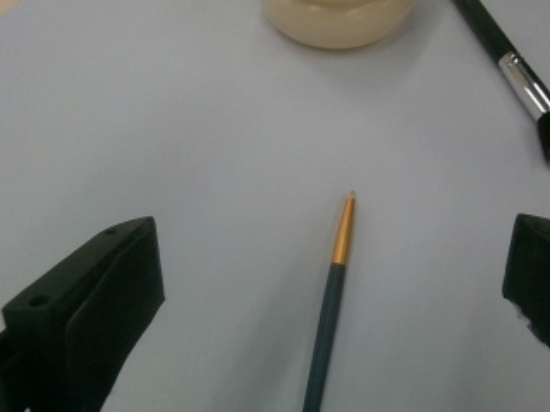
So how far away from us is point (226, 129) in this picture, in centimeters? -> 21.3 centimeters.
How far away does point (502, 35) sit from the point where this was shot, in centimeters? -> 21.6 centimeters.
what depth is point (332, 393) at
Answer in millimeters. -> 153 millimeters.
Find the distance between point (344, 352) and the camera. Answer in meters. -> 0.159 meters.
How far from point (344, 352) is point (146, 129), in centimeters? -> 16.1 centimeters.
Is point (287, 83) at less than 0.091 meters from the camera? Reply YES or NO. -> NO.
